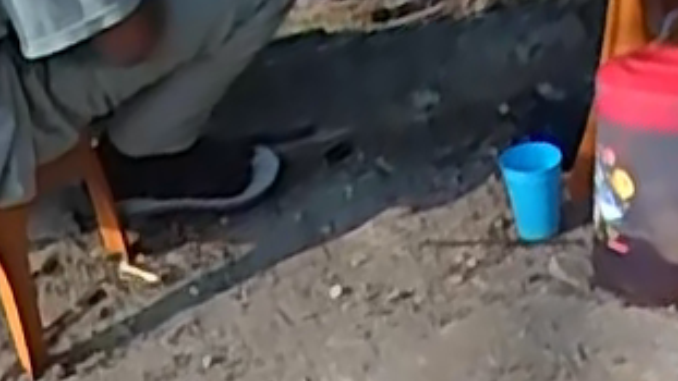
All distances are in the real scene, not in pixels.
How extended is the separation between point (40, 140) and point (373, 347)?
452mm

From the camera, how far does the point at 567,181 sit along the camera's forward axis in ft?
5.712

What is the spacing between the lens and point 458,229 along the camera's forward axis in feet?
5.628

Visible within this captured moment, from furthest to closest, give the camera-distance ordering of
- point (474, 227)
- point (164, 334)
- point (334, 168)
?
1. point (334, 168)
2. point (474, 227)
3. point (164, 334)

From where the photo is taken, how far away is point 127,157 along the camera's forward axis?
67.79 inches

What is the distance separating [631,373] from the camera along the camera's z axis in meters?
1.412

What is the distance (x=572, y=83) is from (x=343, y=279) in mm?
565

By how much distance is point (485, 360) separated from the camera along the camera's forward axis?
1.453 metres

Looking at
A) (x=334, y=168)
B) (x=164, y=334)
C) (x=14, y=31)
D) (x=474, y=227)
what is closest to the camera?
(x=14, y=31)

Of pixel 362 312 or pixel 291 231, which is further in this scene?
pixel 291 231

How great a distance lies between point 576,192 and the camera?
5.650 feet

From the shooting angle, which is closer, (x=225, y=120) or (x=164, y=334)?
(x=164, y=334)

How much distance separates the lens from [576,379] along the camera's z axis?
1.416 meters

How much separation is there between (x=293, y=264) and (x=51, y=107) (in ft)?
1.333

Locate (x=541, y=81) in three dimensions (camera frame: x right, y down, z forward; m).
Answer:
(0.311, -0.167, 2.006)

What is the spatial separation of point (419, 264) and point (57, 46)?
21.78 inches

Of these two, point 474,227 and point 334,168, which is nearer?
point 474,227

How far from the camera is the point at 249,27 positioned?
151.8cm

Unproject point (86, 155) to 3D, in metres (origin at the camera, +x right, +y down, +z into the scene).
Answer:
(-0.331, -0.046, 1.668)

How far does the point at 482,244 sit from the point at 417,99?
0.402 metres

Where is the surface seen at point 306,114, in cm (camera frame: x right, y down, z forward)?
(-4.9, -11.3, 191.3)

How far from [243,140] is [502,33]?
53.3cm

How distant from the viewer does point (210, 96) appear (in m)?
1.631
